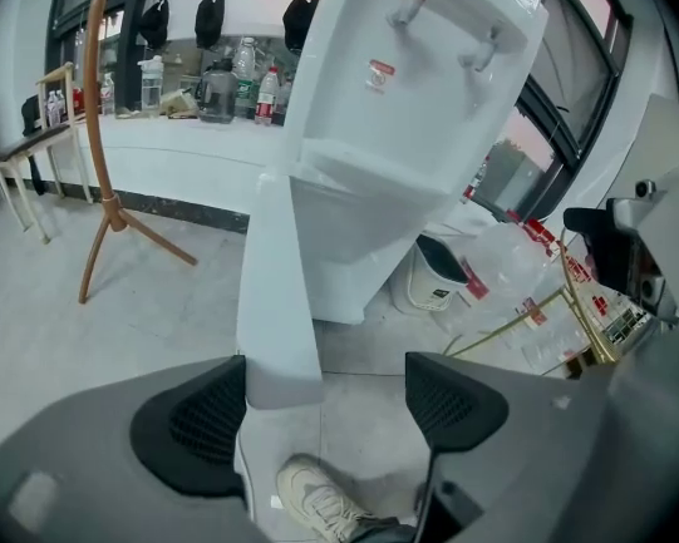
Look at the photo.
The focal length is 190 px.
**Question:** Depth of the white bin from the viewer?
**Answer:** 546 millimetres

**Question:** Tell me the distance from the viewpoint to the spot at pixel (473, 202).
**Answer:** 888 millimetres

